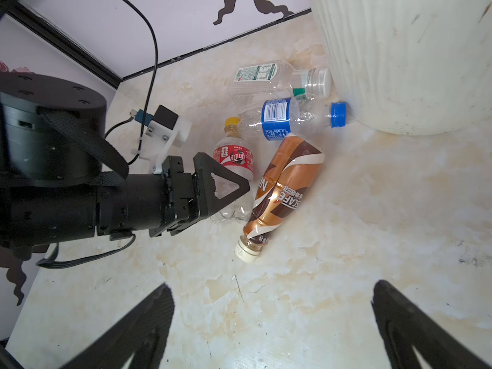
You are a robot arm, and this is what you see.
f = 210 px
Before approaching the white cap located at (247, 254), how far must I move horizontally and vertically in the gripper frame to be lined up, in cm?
3.0 centimeters to the left, 11.6 centimeters down
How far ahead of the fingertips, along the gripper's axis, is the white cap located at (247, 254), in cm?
13.2 centimeters
